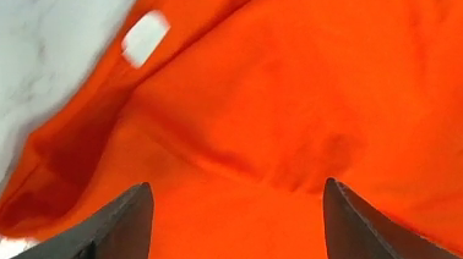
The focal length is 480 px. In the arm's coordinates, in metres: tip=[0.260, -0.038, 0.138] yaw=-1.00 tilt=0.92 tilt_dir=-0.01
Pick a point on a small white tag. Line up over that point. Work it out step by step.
Small white tag: pixel (140, 42)
Where the gripper would land: (100, 143)
Error right in the picture ≈ 0.024 m
Error up in the picture ≈ 0.051 m
Picture right, in the arm's axes = (cos(yaw), sin(yaw)) = (cos(-1.00), sin(-1.00)) = (0.540, -0.841)
Picture up, in the arm's axes = (-sin(yaw), cos(yaw)) = (0.841, 0.540)
Move = error right · picture right + error up · picture up = 0.024 · (0.540, -0.841) + 0.051 · (0.841, 0.540) = (0.056, 0.007) m
New position = tip + move = (0.260, -0.038) + (0.056, 0.007) = (0.316, -0.031) m
Length of the move = √(0.056² + 0.007²) = 0.056 m
Already lined up (within 0.02 m)? 0.056 ≥ 0.02, so no
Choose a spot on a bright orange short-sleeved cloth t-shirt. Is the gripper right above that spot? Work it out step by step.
Bright orange short-sleeved cloth t-shirt: pixel (327, 50)
Where the gripper would land: (100, 143)
Error right in the picture ≈ 0.162 m
Error up in the picture ≈ 0.048 m
Picture right, in the arm's axes = (cos(yaw), sin(yaw)) = (cos(-1.00), sin(-1.00)) = (0.540, -0.841)
Picture up, in the arm's axes = (-sin(yaw), cos(yaw)) = (0.841, 0.540)
Move = error right · picture right + error up · picture up = 0.162 · (0.540, -0.841) + 0.048 · (0.841, 0.540) = (0.128, -0.110) m
New position = tip + move = (0.260, -0.038) + (0.128, -0.110) = (0.388, -0.148) m
Length of the move = √(0.128² + (-0.110)²) = 0.169 m
Lined up (within 0.02 m)? 0.169 ≥ 0.02, so no
